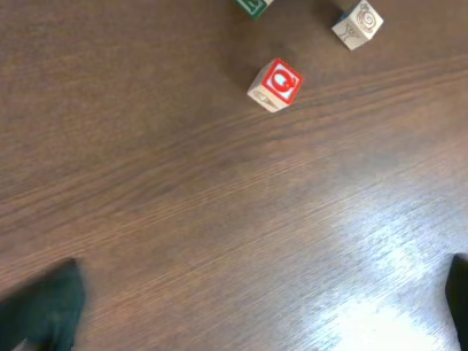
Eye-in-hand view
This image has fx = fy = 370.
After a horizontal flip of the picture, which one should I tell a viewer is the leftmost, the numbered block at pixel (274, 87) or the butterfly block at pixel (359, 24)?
The butterfly block.

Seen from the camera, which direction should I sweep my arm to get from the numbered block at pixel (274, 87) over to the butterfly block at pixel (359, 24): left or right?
Right.

